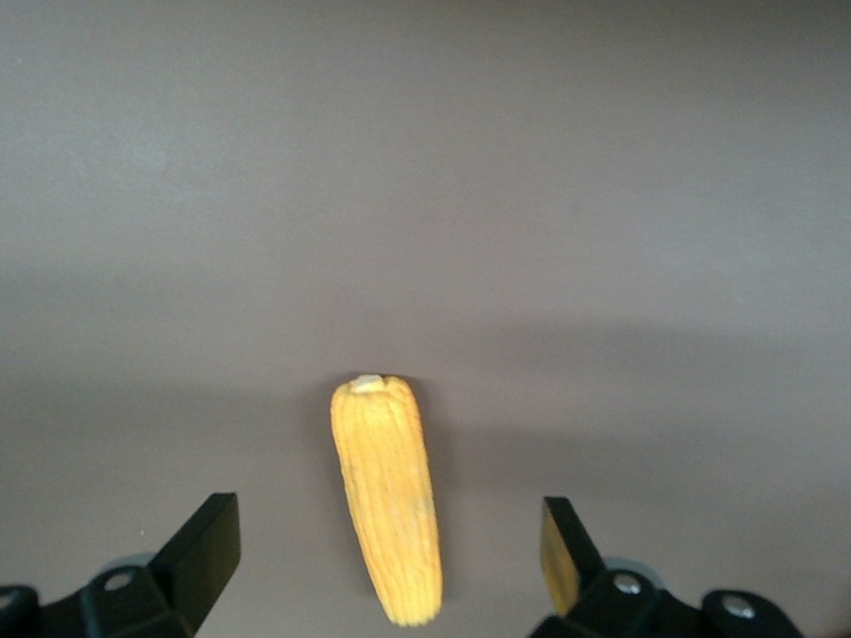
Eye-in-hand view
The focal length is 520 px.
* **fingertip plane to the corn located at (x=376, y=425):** 11.6cm
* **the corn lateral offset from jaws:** Left: 1.6cm
